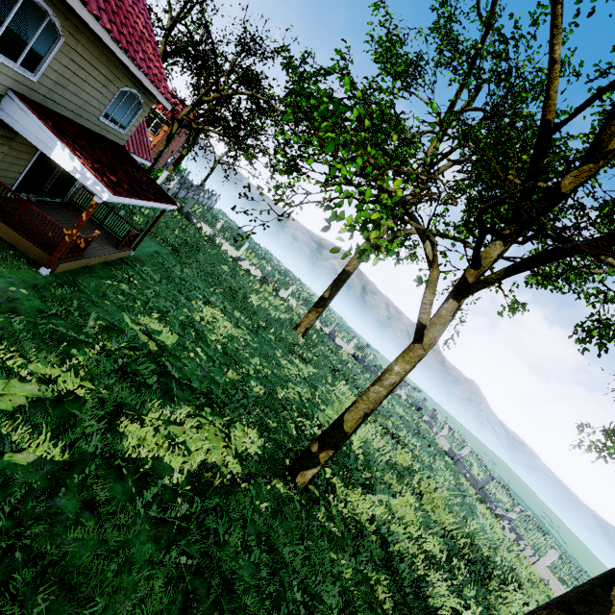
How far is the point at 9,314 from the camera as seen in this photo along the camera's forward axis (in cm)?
702

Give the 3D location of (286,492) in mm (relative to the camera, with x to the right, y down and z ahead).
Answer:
(-611, 5470, 9094)

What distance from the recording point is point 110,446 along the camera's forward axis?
619cm

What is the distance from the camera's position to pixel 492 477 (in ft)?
87.2

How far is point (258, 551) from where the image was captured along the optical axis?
6.84m

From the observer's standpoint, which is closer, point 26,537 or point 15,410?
point 26,537

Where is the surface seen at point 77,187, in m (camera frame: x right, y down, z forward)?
(-9.59, -4.98, 12.81)

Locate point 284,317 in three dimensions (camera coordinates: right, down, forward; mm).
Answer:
(-1843, 823, 25094)

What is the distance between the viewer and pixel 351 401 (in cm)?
2000

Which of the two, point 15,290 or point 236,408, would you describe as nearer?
point 15,290

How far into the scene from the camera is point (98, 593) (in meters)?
4.42

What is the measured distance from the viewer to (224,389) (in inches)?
435

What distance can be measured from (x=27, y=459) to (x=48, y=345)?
2.97 metres

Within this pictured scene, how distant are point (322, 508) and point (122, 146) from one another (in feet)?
53.0

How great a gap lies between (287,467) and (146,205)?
404 inches

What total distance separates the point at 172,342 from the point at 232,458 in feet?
15.7

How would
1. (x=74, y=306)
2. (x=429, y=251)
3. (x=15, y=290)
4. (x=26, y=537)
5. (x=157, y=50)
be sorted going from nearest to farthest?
(x=26, y=537) < (x=15, y=290) < (x=74, y=306) < (x=429, y=251) < (x=157, y=50)

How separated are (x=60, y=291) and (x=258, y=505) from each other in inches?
317

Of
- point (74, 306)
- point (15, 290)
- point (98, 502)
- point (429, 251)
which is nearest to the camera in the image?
point (98, 502)

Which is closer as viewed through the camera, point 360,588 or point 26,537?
point 26,537

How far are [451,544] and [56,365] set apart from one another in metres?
16.4

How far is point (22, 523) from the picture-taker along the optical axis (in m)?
4.41

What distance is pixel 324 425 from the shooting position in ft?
49.2
